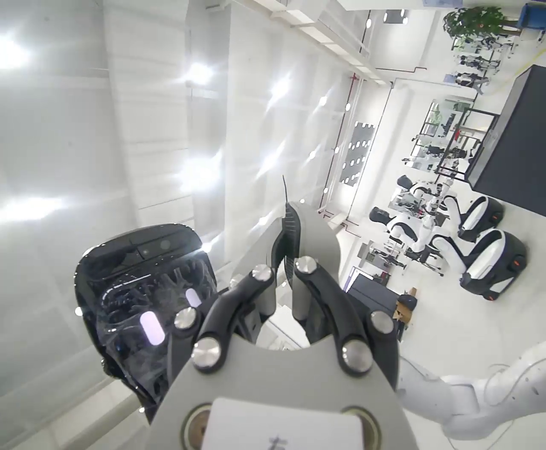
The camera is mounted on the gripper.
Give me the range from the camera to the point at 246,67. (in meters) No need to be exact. Looks like 2.89 m.
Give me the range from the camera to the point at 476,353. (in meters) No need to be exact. Looks like 2.06 m.
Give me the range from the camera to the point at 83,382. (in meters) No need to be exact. Looks like 2.34 m.
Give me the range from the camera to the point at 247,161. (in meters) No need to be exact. Looks like 3.58 m.
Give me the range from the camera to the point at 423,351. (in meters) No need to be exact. Looks like 2.83 m.
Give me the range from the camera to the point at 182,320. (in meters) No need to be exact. Looks like 0.07 m.
